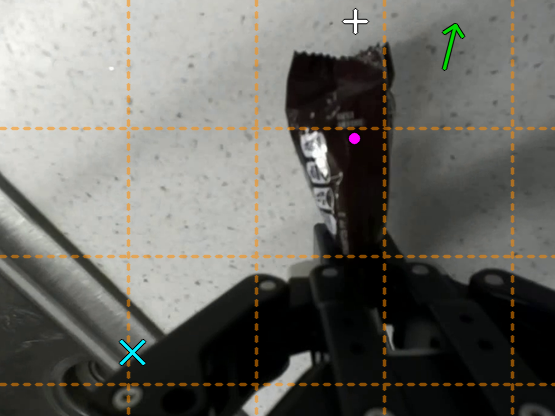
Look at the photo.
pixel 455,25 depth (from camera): 16.9 cm
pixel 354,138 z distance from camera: 12.7 cm
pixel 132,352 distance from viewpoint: 25.2 cm
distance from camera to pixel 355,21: 17.0 cm
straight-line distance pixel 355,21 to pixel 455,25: 3.8 cm
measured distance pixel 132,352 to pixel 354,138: 19.3 cm
